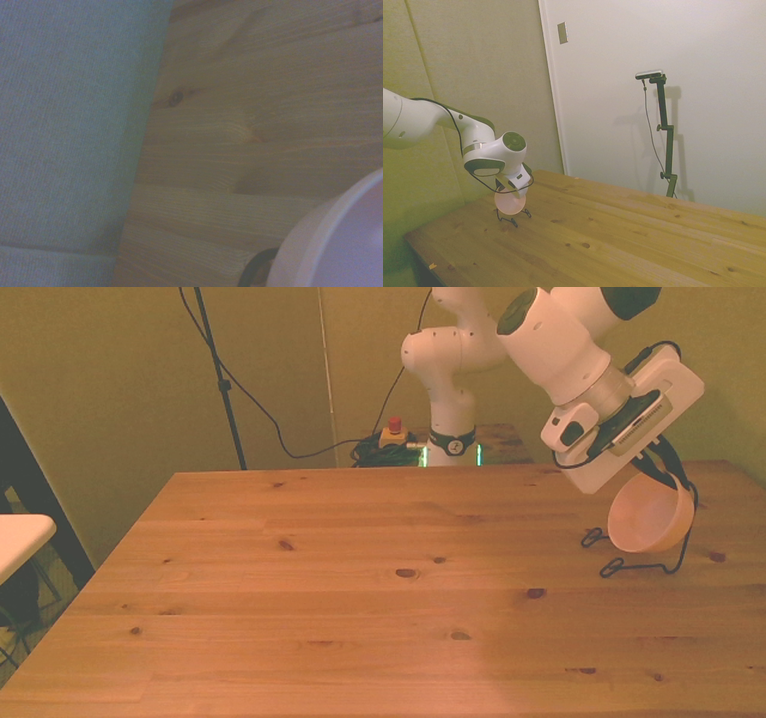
The estimated distance from pixel (155, 230) to the padded wall panel @ (66, 132) is 18 centimetres.
Relative to the camera, the padded wall panel @ (66, 132) sits at a depth of 47 centimetres.
The segment joining pixel (191, 23) and pixel (133, 94) has a length of 14 centimetres.
The scene depth at pixel (155, 230) is 39 centimetres.
